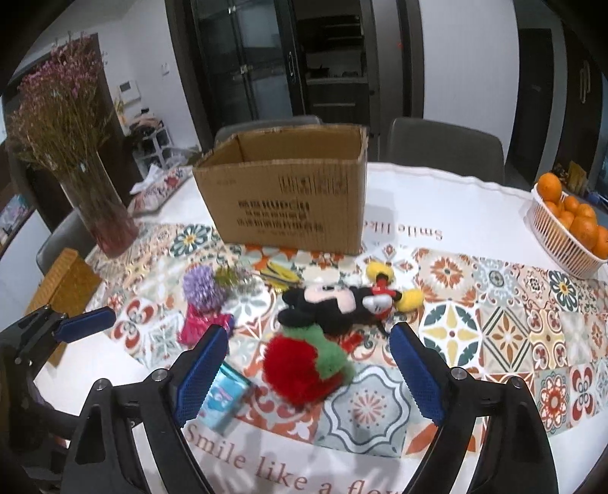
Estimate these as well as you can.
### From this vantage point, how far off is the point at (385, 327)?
257 mm

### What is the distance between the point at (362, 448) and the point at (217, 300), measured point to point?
247 mm

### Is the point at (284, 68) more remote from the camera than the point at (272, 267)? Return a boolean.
true

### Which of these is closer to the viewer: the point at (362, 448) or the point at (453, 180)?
the point at (362, 448)

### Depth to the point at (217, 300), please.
290 mm

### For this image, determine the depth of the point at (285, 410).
207 mm

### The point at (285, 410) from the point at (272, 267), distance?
178 mm

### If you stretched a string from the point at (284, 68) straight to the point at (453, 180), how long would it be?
1278 mm

